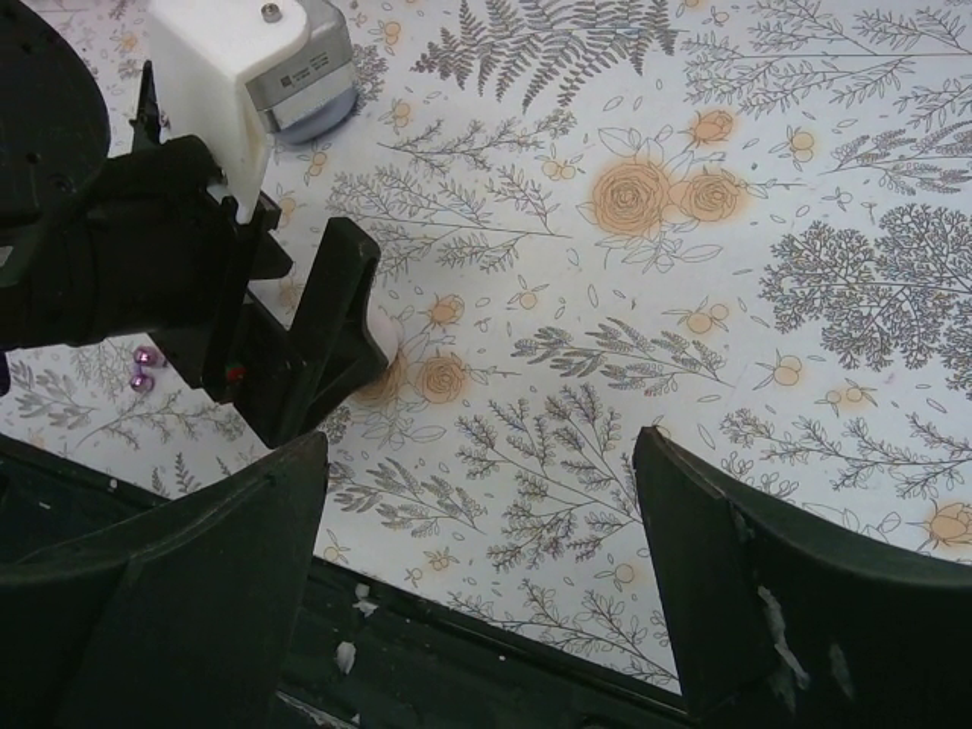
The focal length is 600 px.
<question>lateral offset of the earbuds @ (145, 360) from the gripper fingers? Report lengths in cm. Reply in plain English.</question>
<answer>Centering the tool tip on the earbuds @ (145, 360) calls for a sideways translation of 21.7 centimeters left.</answer>
